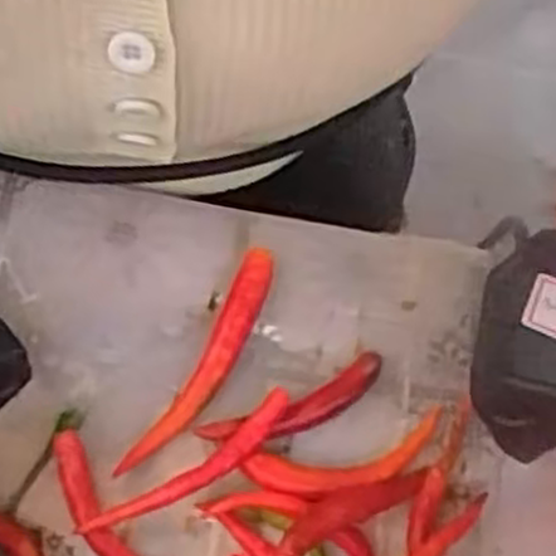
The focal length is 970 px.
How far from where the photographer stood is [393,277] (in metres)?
0.347

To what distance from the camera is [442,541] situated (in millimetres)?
305

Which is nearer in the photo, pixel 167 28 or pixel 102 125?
pixel 167 28

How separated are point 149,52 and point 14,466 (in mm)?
145

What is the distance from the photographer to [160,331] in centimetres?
33.2

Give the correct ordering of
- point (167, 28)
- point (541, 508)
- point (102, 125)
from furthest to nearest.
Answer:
point (541, 508)
point (102, 125)
point (167, 28)

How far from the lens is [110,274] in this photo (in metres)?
0.336

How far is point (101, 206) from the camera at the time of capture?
1.121 ft

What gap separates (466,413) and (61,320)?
14.2 centimetres

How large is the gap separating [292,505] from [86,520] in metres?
0.066

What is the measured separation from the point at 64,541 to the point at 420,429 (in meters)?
0.123

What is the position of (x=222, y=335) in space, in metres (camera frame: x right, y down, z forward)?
(-0.019, 0.019, 0.323)

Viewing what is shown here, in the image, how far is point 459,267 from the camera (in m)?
0.350

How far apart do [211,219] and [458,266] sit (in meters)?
0.090

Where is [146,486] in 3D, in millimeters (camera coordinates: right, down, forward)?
(-43, 68, 312)

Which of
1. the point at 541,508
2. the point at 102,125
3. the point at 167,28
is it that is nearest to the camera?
the point at 167,28

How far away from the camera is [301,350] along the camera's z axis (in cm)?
33.6

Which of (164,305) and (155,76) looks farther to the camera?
(164,305)

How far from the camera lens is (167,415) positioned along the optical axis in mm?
319

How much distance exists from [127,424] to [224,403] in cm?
3.3

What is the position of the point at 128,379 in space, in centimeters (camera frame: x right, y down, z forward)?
(-5.1, 3.4, 32.5)

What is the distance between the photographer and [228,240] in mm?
341
